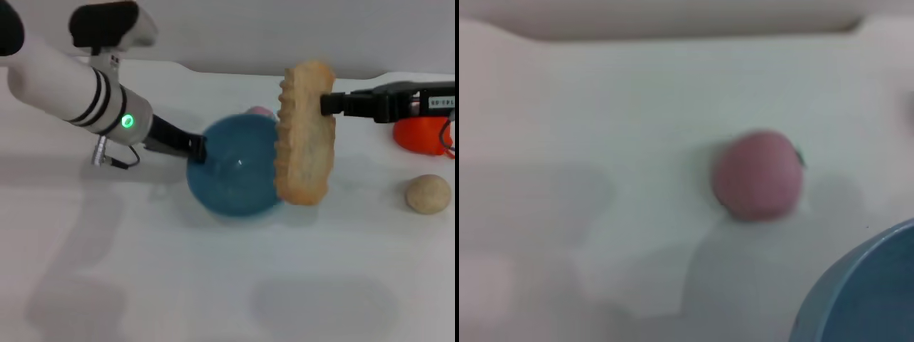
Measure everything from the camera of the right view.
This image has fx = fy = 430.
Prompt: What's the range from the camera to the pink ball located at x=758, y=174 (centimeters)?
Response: It's about 26.7 centimeters away.

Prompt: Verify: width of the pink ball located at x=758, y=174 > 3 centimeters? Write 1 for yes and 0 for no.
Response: 1

